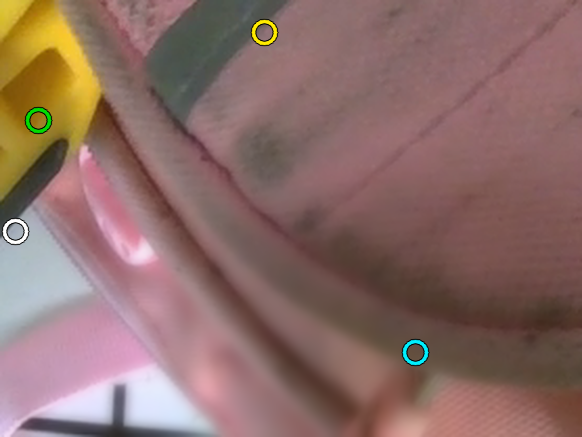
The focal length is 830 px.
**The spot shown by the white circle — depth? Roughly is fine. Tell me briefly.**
26 cm from the camera.

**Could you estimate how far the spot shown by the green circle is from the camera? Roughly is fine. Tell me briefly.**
11 cm or so.

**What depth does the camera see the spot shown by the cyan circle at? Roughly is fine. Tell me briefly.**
Somewhere near 8 cm.

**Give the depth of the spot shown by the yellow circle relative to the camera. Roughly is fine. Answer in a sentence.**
The depth is 9 cm.

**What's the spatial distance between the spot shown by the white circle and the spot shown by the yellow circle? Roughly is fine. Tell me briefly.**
About 19 cm.

